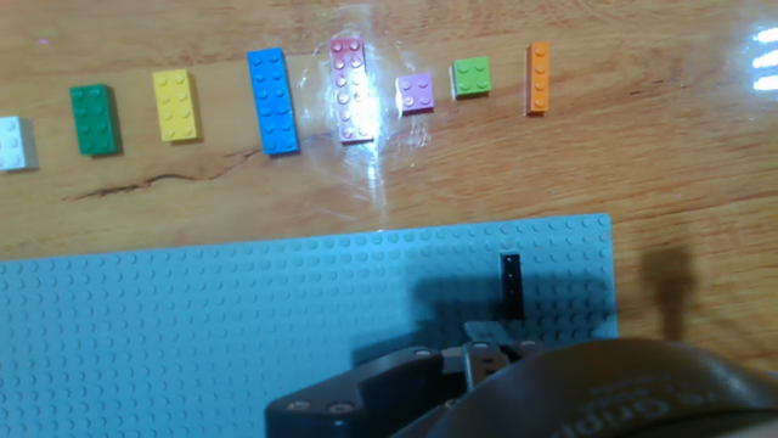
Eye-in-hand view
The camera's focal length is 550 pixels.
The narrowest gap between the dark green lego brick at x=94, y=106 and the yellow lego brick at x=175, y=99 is 0.8 inches.
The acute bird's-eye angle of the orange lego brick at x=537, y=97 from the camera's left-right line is 89 deg.
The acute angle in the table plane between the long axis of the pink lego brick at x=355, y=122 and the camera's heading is 2 deg.
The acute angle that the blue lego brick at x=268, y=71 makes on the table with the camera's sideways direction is 80 deg.
